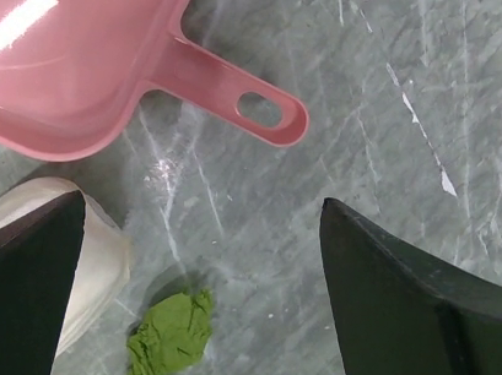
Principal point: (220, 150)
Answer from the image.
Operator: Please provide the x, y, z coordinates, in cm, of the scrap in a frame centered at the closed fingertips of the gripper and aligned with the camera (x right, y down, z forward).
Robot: (-2.6, 10.4, 13.7)
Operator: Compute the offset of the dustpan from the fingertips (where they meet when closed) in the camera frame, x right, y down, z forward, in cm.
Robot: (-8.3, -9.2, 8.6)
